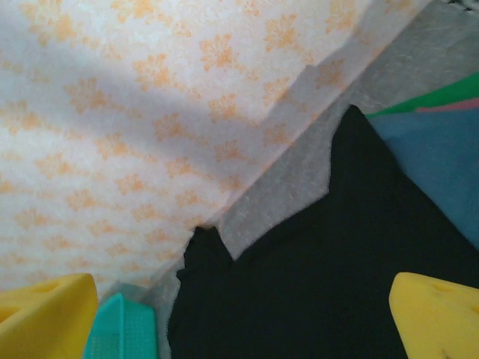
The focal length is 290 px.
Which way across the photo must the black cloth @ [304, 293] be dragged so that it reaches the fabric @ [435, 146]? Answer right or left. right
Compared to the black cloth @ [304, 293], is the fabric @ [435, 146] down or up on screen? up
